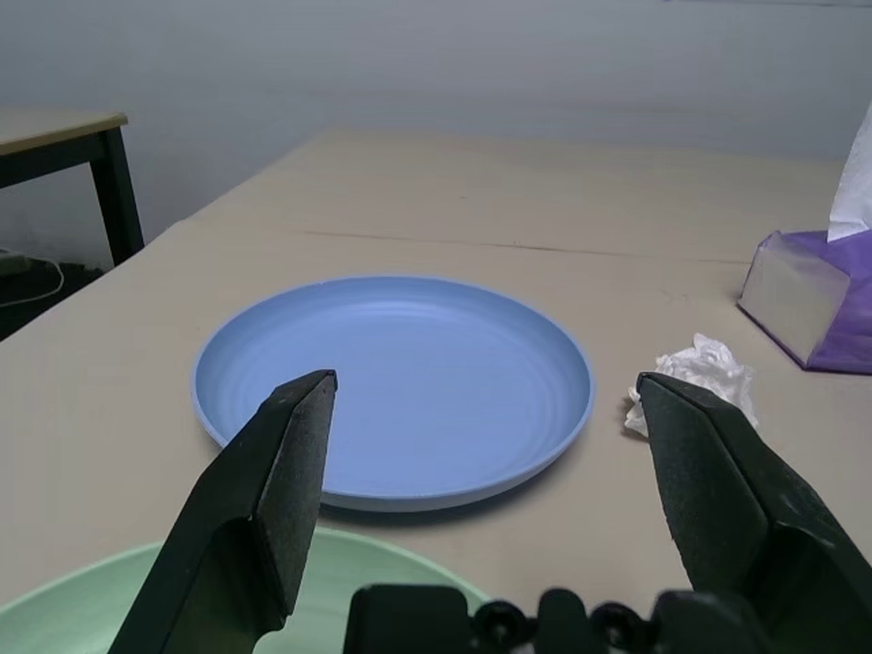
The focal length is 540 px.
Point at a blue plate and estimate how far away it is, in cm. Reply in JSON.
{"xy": [395, 388], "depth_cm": 27.5}
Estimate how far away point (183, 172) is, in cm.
137.2
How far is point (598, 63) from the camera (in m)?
1.005
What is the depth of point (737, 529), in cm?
7.9
